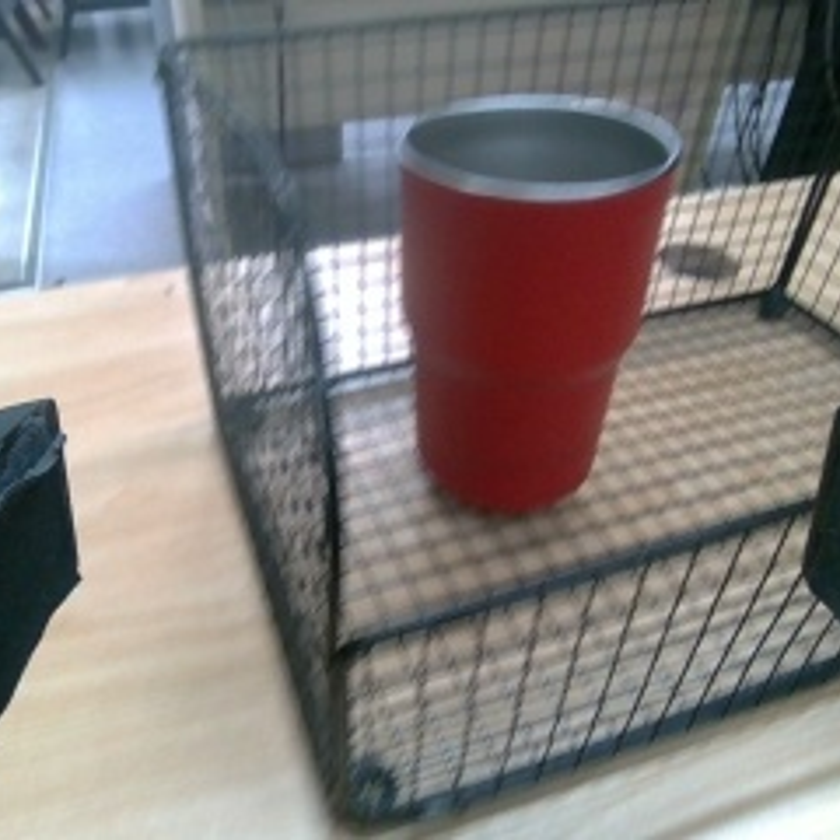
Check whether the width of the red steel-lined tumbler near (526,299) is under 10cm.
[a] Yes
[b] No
a
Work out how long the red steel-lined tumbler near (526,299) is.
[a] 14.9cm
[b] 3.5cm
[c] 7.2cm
a
